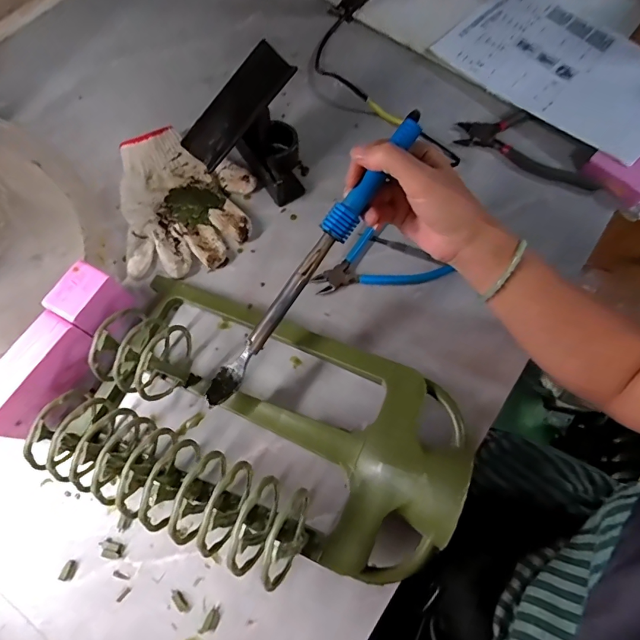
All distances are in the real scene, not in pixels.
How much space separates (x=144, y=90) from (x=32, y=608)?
1.998 feet

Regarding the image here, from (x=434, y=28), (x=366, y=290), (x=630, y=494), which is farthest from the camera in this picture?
(x=434, y=28)

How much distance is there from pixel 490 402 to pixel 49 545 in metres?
0.42

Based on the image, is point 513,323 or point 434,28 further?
point 434,28

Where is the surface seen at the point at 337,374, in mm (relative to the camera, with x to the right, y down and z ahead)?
(17, 54, 421)

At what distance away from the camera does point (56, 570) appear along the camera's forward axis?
1.200ft

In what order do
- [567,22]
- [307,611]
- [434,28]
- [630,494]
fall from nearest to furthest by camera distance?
1. [630,494]
2. [307,611]
3. [567,22]
4. [434,28]

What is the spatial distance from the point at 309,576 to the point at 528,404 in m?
0.94

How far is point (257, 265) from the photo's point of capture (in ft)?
1.56

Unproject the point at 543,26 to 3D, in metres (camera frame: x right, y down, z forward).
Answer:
(0.303, -0.398, 0.584)

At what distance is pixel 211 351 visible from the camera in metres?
0.44

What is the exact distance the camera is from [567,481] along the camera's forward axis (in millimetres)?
487

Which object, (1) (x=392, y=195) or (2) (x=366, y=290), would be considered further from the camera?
(2) (x=366, y=290)

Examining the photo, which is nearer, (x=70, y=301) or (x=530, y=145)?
(x=70, y=301)

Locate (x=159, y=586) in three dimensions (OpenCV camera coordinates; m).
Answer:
(-0.135, 0.224, 0.363)

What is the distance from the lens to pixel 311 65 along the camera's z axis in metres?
0.60

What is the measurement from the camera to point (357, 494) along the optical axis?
346mm

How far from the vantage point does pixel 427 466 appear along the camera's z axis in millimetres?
336

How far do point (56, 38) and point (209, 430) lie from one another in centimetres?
61.1

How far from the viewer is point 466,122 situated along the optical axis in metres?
0.56

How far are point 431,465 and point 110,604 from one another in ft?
0.95

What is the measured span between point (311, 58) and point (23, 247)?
444 millimetres

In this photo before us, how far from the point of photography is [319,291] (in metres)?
0.46
